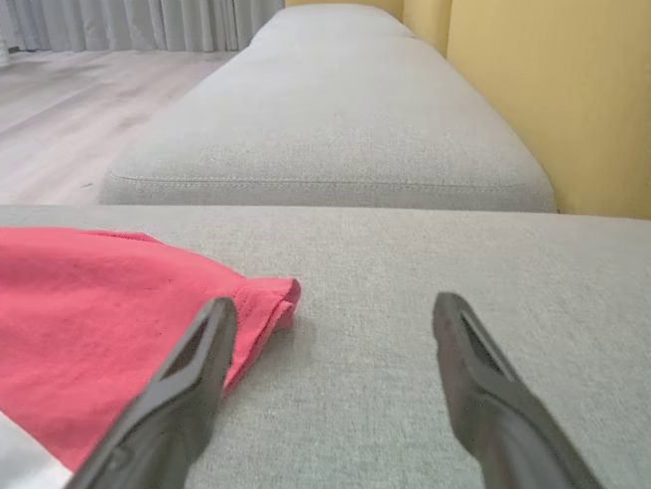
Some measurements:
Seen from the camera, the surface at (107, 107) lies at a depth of 216.6 centimeters.
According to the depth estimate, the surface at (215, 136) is 60.8 centimeters from the camera.
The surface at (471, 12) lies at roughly 116.9 centimeters from the camera.
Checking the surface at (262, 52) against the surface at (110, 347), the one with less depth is the surface at (110, 347).
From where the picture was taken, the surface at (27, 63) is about 318.0 centimeters away.
